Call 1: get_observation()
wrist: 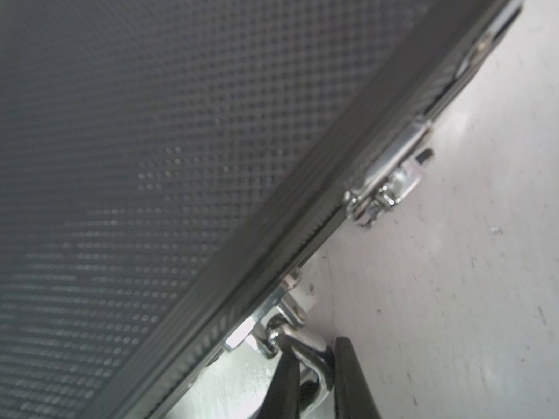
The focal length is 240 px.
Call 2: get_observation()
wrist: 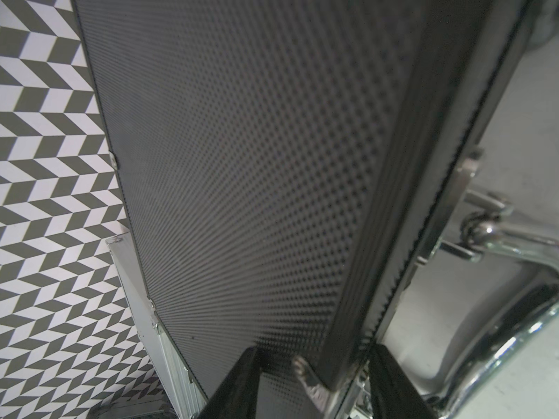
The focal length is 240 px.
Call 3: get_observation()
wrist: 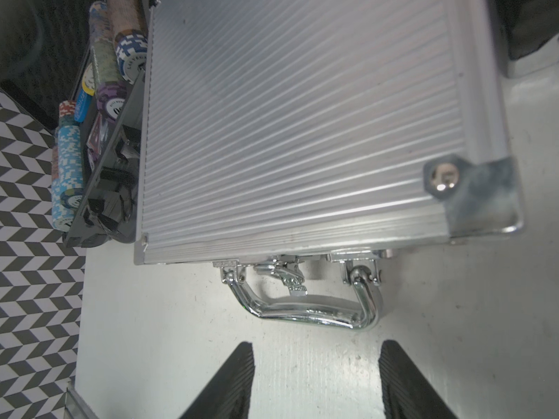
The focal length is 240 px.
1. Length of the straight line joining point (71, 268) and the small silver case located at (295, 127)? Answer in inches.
24.6 in
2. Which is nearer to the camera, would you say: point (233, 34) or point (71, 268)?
Point (233, 34)
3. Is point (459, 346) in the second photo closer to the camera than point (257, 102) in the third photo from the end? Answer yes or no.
No
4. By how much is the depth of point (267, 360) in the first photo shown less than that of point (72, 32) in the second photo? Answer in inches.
7.2 in
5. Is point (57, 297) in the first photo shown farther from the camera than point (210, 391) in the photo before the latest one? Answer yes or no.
No
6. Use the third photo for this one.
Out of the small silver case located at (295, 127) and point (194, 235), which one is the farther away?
Point (194, 235)
